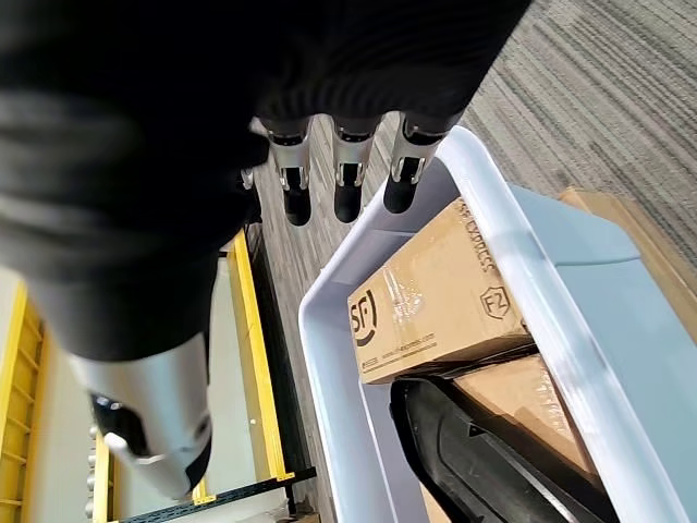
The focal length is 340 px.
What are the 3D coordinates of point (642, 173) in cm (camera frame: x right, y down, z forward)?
(39.1, -13.2, 43.2)

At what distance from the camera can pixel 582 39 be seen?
48.7 centimetres

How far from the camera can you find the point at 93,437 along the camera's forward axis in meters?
1.460

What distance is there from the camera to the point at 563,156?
512mm

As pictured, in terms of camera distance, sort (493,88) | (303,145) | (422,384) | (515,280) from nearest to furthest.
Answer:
(303,145) < (515,280) < (422,384) < (493,88)

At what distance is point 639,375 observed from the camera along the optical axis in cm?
20.3

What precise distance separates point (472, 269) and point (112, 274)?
254 millimetres

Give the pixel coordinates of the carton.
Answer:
(436, 295)

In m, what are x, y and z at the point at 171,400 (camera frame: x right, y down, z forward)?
(-0.032, 0.024, 0.069)

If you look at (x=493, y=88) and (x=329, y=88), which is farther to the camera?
(x=493, y=88)

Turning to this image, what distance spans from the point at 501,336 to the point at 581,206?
234mm

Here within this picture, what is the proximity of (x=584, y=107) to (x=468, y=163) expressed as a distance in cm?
42.2

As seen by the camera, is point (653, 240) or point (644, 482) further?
point (653, 240)

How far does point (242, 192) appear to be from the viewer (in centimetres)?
6.6

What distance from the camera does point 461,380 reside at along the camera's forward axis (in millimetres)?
312

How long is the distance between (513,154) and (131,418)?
0.665 metres

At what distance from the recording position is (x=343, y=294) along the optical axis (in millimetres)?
489

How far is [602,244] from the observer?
0.962 feet
